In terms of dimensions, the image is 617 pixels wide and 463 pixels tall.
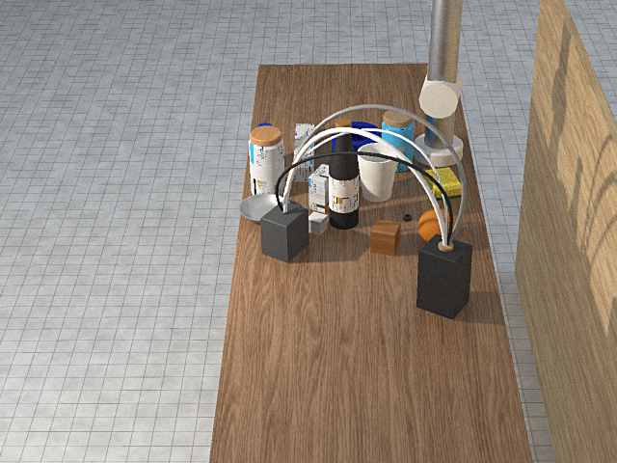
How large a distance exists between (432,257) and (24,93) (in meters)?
2.757

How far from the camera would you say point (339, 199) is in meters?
2.346

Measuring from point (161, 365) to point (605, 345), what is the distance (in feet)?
4.199

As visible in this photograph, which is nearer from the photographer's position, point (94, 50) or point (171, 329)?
point (171, 329)

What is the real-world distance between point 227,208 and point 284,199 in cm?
148.0

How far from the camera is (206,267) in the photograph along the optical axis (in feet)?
11.340

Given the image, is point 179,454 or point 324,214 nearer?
point 324,214

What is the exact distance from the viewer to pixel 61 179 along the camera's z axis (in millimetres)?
3899

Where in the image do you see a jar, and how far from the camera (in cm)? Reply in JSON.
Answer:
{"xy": [266, 160], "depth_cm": 242.5}

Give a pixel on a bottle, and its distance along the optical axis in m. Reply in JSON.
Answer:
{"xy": [343, 182], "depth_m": 2.324}

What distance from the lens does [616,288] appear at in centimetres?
215.4

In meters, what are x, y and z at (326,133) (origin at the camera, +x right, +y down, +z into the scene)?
(0.033, -0.179, 2.145)

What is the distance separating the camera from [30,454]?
2814 mm

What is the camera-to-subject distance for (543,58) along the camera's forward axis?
2909mm

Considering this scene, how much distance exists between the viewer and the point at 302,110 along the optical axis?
9.276 feet

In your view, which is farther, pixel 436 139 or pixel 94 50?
pixel 94 50

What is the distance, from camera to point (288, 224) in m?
2.248

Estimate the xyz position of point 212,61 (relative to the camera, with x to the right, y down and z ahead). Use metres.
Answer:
(-0.380, -0.674, 4.652)

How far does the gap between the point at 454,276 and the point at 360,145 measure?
1.942 ft
